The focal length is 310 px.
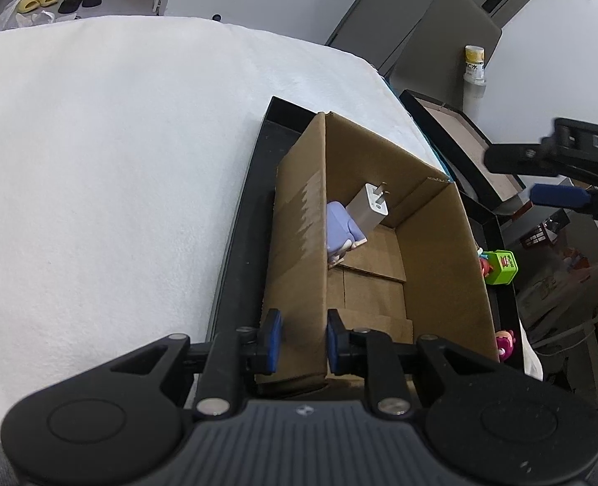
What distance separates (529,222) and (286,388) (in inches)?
25.77

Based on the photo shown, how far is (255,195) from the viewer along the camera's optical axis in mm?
285

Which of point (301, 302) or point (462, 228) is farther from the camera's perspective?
point (462, 228)

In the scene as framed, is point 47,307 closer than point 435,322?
Yes

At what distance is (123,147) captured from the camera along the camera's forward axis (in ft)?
0.805

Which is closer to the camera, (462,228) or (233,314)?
(233,314)

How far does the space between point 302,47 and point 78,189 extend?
504 mm

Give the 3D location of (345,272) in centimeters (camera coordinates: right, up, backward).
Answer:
(4.3, -2.7, -27.8)

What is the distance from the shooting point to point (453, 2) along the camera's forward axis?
0.582m

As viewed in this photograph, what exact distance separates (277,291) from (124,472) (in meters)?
0.148

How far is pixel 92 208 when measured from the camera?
20.6cm

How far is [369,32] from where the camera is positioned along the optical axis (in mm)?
1233

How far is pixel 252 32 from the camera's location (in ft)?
1.558

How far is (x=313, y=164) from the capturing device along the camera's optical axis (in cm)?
19.4

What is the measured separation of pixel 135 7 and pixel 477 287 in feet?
6.208

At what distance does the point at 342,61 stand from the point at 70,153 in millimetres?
549

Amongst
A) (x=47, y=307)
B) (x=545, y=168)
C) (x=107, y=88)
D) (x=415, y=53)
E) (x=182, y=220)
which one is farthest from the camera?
(x=415, y=53)

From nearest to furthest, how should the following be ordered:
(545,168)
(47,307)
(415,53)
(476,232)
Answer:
1. (545,168)
2. (47,307)
3. (476,232)
4. (415,53)

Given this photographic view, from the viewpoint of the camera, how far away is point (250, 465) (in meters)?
0.043

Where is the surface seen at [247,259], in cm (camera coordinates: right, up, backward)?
(-4.2, -1.3, -24.7)

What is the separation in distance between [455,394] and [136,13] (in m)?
1.832

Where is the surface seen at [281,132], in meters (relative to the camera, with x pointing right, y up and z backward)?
(-0.022, 0.133, -0.355)

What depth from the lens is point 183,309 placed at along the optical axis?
0.205 metres
